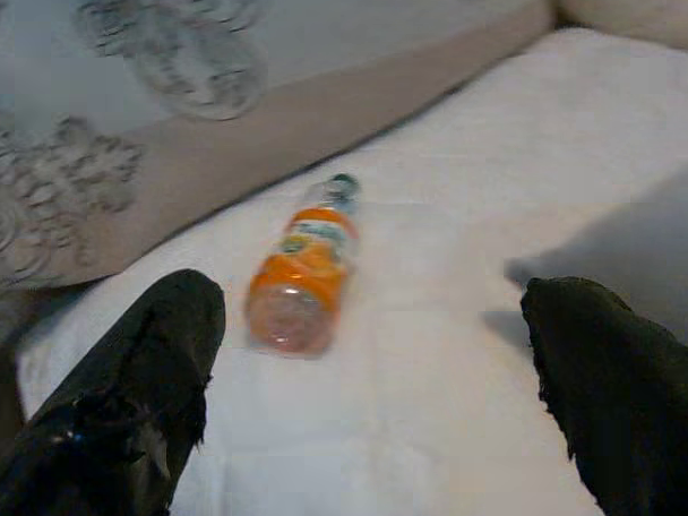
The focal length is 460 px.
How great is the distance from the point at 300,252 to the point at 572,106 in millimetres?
516

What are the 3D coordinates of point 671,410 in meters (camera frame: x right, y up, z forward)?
(0.043, -0.020, 0.061)

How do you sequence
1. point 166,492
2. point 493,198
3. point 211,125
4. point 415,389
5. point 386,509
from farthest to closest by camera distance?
point 493,198 → point 211,125 → point 415,389 → point 386,509 → point 166,492

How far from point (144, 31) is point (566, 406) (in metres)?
0.321

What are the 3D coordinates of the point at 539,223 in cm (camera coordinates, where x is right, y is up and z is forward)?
(17.4, 3.1, 41.3)

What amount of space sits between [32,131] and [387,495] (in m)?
0.281

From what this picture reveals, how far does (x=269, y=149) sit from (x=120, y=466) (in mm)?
372

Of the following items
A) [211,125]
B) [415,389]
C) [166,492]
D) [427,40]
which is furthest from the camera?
[427,40]

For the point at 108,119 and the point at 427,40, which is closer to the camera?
the point at 108,119

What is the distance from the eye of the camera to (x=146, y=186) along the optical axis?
33.3 cm

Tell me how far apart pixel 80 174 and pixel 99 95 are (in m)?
0.051

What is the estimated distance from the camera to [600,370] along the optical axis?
0.247 feet

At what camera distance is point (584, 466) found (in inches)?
3.15

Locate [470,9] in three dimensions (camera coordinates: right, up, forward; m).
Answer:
(0.165, 0.325, 0.599)

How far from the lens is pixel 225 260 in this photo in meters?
0.351

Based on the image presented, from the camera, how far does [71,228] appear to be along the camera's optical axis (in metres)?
0.305

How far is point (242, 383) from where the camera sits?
270 millimetres

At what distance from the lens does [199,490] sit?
234 mm

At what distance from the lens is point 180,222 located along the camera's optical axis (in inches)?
14.75

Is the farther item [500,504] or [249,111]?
[249,111]

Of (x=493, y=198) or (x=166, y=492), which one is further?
(x=493, y=198)

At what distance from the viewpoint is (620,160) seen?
51.6 cm

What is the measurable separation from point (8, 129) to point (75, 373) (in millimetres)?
261
